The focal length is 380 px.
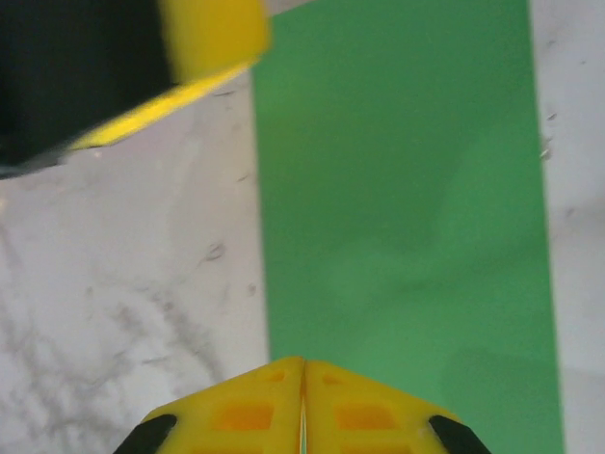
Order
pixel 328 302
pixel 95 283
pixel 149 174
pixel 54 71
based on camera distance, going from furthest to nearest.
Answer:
pixel 95 283
pixel 149 174
pixel 328 302
pixel 54 71

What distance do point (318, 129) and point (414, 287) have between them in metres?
0.067

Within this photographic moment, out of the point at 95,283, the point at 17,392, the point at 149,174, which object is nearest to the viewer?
the point at 149,174

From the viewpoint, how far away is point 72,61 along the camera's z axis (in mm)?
76

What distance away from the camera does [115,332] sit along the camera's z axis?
221 mm

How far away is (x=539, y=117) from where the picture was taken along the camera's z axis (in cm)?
10.4

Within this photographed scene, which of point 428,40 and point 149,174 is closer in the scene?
point 428,40

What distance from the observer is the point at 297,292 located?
149mm

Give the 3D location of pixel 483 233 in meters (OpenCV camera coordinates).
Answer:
(0.054, 0.002, 0.112)

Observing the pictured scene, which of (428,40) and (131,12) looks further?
(428,40)

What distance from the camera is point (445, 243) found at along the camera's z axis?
11.8cm

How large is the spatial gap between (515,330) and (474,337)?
0.012 metres

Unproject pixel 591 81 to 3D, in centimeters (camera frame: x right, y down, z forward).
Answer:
(7.5, -3.8, 9.8)

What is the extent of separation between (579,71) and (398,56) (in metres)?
0.051

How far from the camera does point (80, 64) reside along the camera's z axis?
0.077 m

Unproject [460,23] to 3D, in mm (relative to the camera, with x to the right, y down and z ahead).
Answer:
(48, -62, 115)

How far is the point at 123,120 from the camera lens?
0.090m

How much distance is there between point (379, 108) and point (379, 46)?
0.069 feet

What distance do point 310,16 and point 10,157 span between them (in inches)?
4.44

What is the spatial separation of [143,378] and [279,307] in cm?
10.8

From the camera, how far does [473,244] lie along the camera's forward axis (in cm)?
11.4

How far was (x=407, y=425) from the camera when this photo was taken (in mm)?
61

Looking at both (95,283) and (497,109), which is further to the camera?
(95,283)
